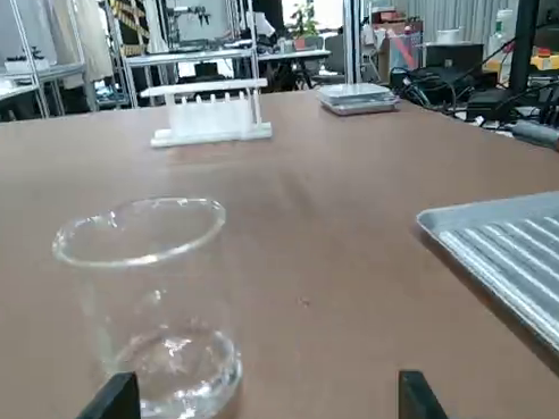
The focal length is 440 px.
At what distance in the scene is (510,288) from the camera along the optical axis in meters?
0.295

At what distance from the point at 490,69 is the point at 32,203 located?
1.098 meters

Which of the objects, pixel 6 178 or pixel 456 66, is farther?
pixel 456 66

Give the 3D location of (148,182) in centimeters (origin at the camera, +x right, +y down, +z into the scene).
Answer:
(-18.0, -3.7, 61.4)

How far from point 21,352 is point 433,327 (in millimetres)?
263

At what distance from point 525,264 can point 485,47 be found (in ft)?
3.493

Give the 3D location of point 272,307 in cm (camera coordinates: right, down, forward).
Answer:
(-0.5, 6.8, 30.7)

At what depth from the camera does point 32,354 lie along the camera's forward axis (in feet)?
0.926

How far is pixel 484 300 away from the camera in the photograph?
0.289 meters

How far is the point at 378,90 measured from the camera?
1.009 metres

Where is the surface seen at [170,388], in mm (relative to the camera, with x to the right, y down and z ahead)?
(-55, 92, 224)

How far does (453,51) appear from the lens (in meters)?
1.147

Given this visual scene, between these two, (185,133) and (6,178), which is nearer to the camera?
(6,178)

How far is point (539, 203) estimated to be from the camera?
1.324ft

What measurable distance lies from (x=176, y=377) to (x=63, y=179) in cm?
52.8

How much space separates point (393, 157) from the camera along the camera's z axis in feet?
2.038

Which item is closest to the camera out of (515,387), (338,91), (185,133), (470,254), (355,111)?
(515,387)

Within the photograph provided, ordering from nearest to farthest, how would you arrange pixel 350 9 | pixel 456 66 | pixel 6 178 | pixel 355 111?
1. pixel 6 178
2. pixel 355 111
3. pixel 456 66
4. pixel 350 9

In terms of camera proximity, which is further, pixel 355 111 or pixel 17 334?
pixel 355 111

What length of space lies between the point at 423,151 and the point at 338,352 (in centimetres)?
45.4

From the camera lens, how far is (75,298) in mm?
343

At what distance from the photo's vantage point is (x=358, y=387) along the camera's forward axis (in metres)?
0.229

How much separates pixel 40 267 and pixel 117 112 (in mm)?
989
